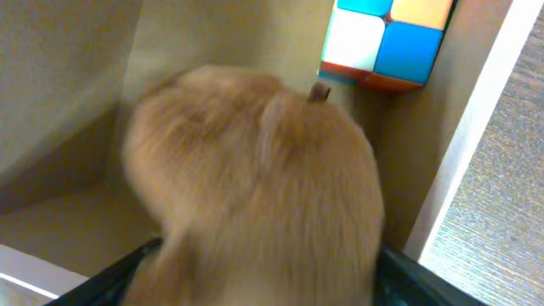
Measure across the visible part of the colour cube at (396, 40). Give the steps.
Physical size ≈ 5.0 cm
Endpoints: (329, 25), (437, 50)
Size in the image = √((437 - 329)² + (50 - 25)²) = 111 px
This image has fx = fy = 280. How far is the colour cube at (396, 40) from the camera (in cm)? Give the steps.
Distance = focal length × physical size / size in the image = 280 × 5.0 / 111 = 12.6 cm
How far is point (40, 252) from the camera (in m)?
0.123
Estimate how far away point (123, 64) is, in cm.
19.5
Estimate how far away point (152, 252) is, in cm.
8.1
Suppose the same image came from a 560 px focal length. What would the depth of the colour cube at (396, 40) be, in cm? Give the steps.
Distance = focal length × physical size / size in the image = 560 × 5.0 / 111 = 25.2 cm
